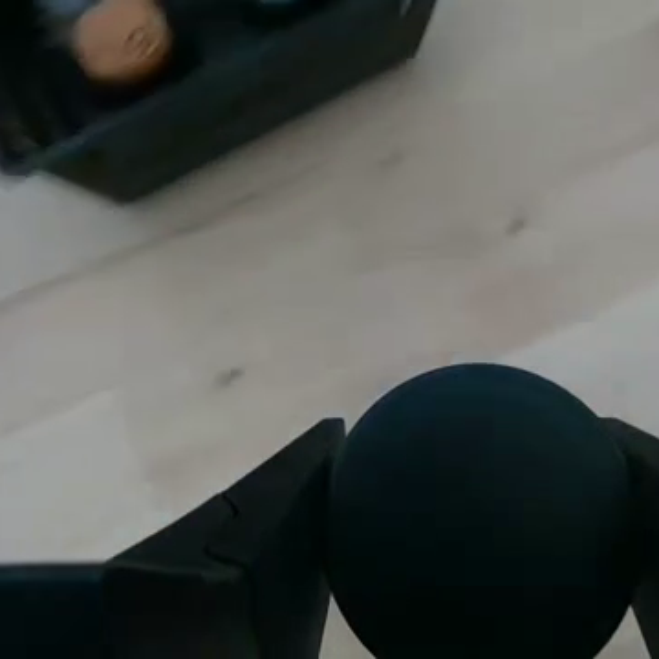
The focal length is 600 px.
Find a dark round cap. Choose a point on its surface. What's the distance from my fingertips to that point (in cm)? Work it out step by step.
Where the fingertips would meet: pixel (466, 439), depth: about 11.0 cm
Dark round cap: pixel (482, 570), depth: about 8.0 cm
Ahead = object depth - fingertip depth = 8.0 - 11.0 = -3.0 cm
Right of the fingertips: about -0.1 cm
Down from the fingertips: about 1.3 cm
Distance = sqrt(ahead^2 + right^2 + down^2) = sqrt((-3.0)^2 + (-0.1)^2 + 1.3^2) = 3.3 cm
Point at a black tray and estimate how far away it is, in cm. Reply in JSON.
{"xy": [253, 72], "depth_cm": 18.4}
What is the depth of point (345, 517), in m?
0.082
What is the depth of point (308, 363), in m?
0.202
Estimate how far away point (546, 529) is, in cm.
8.1
